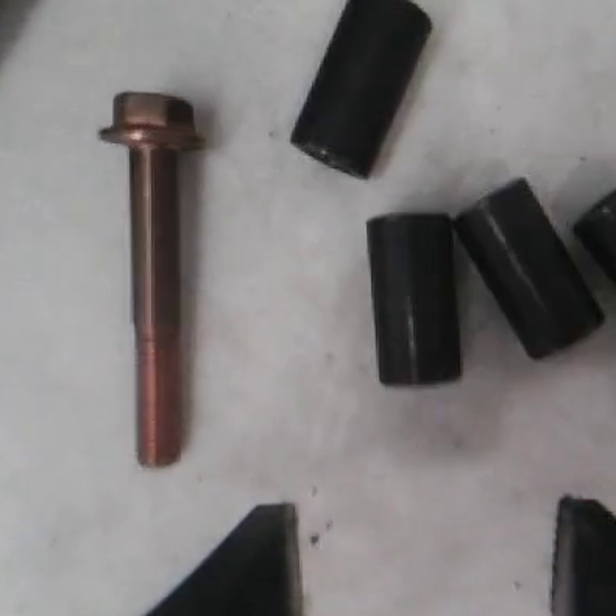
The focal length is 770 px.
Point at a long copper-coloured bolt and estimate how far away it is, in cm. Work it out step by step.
Pixel: (153, 123)
Endpoints: (146, 93), (182, 403)
Size in the image = √((182 - 146)² + (403 - 93)²) = 312 px
Real size ≈ 6.6 cm
Distance = focal length · real size / size in the image = 770 · 6.6 / 312 = 16.3 cm
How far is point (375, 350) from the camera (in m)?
0.17
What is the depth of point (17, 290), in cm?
17.0
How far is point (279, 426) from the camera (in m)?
0.17
